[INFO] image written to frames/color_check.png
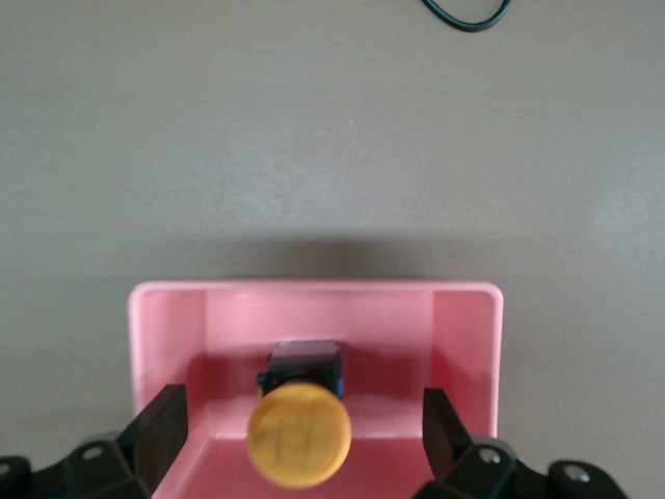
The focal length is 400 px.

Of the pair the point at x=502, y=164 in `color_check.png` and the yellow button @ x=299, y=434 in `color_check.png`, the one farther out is the point at x=502, y=164 in `color_check.png`.
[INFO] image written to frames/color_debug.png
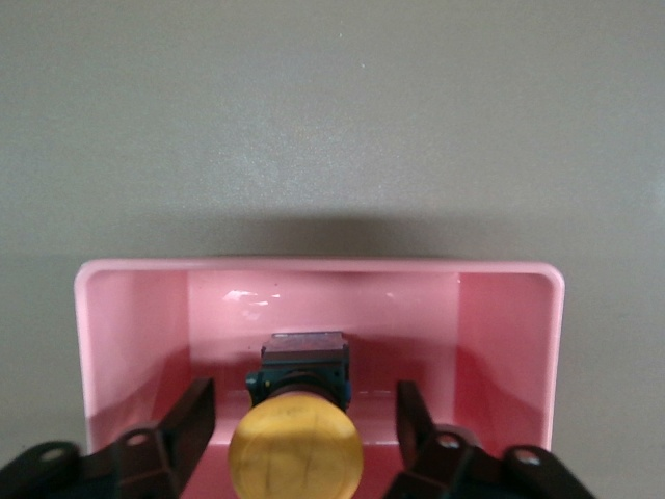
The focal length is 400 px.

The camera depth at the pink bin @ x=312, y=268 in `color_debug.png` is 130 mm.
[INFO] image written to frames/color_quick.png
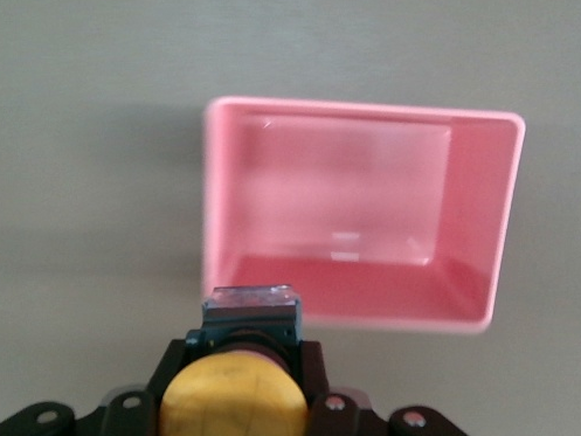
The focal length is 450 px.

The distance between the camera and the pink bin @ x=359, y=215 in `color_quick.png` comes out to 288 mm.
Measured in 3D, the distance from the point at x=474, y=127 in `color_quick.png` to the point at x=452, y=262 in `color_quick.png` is 81 mm.
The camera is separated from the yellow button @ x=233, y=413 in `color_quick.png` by 112 mm.
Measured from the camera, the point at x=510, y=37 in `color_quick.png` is 263 mm away.
